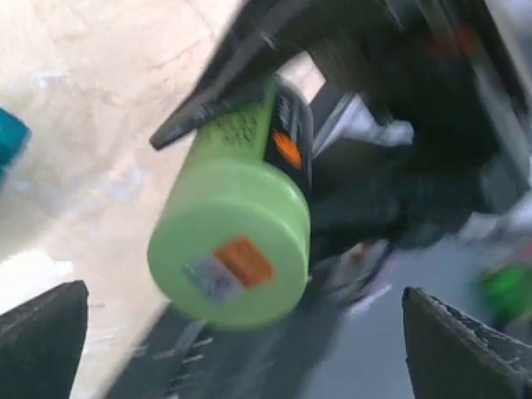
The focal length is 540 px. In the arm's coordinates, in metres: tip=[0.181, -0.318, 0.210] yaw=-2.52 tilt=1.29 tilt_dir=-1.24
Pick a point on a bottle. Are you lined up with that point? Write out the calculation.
Bottle: at (227, 254)
Where the gripper would land if lowered straight down: (177, 306)
Error right in the image ≈ 0.003 m
Error up in the image ≈ 0.014 m
Image right, in the arm's axes = (cos(yaw), sin(yaw)) = (cos(-2.52), sin(-2.52)) = (-0.813, -0.582)
Image up, in the arm's axes = (-sin(yaw), cos(yaw)) = (0.582, -0.813)
Move = error right * image right + error up * image up = 0.003 * (-0.813, -0.582) + 0.014 * (0.582, -0.813) = (0.006, -0.013) m
Goal = tip + move = (0.181, -0.318) + (0.006, -0.013) = (0.187, -0.331) m
Length of the move = sqrt(0.006^2 + (-0.013)^2) = 0.014 m
Lined up (within 0.02 m)? 0.014 < 0.02, so yes
